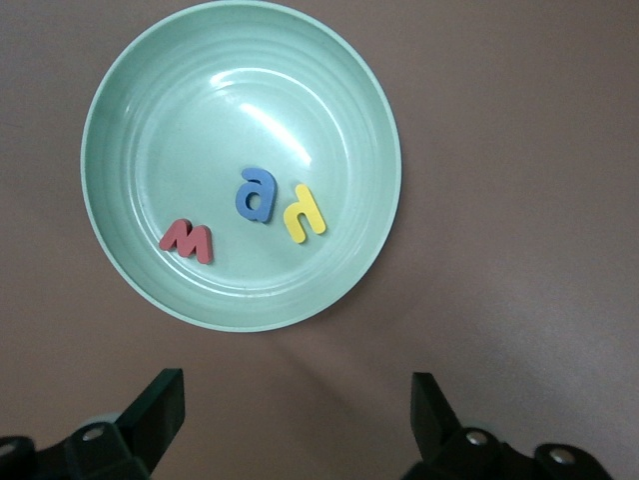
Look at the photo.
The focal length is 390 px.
Prompt: For the slowest grab of the green plate at (141, 90), should the gripper parked at the right or left edge of the picture be used?
Response: Right

Prompt: If only the left half of the picture were kept, would the part of the green plate at (141, 90) be cropped out?
Response: No

